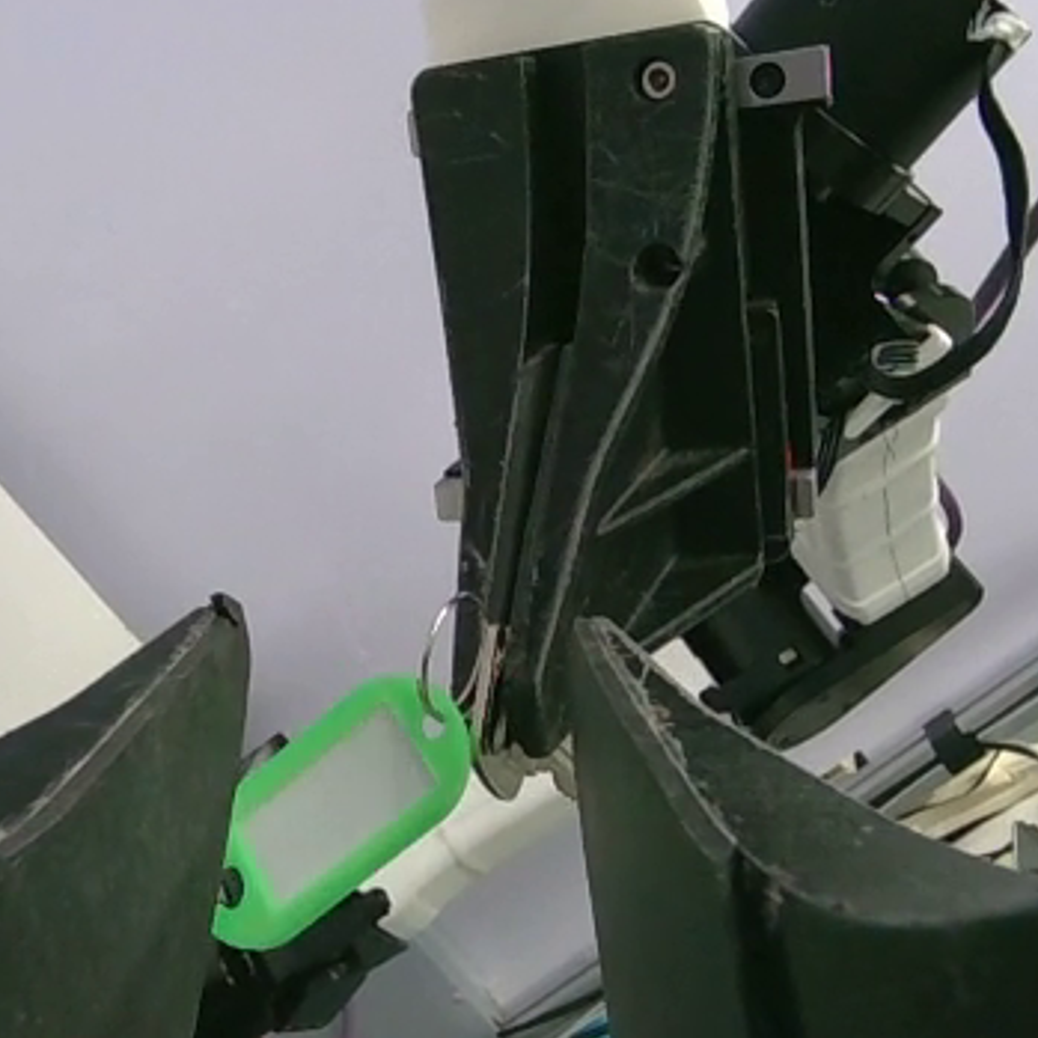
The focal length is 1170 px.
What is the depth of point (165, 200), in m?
0.824
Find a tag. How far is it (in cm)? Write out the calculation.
Position in the image: (376, 771)
Edges: (281, 751), (377, 872)
Apparent span = √((377 − 281)² + (872 − 751)²) = 154 px
Actual span ≈ 2.1 cm
Depth = focal length × actual span ÷ apparent span = 1170 × 2.1 ÷ 154 = 16.0 cm
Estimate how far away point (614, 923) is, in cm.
10.6
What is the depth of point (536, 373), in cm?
19.3
